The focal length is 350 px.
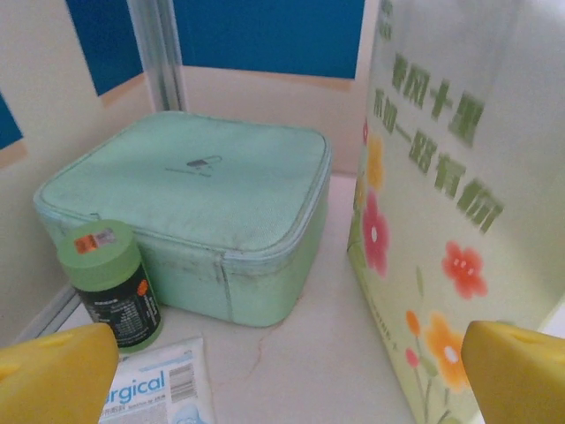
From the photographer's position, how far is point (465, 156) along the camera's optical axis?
0.15m

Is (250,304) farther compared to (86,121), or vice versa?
(86,121)

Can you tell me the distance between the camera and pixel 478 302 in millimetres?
163

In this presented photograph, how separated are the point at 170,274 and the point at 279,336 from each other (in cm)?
10.8

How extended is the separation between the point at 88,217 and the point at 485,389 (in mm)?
296

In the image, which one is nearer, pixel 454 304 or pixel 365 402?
pixel 454 304

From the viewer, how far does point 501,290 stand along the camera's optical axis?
146mm

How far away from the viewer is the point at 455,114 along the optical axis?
156mm

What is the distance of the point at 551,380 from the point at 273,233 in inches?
8.51

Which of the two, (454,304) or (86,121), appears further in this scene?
(86,121)

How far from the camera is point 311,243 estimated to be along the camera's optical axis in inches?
13.27

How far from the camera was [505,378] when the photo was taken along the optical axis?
3.04 inches

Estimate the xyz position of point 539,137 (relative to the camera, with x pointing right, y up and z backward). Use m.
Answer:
(0.087, 0.025, -0.116)

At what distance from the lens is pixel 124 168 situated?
1.129ft

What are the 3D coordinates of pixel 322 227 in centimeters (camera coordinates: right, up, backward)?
(4.5, -1.8, -39.3)

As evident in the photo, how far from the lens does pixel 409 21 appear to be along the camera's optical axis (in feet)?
0.61

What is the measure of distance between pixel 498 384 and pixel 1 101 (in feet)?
1.27

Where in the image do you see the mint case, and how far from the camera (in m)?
[203, 203], 0.296 m
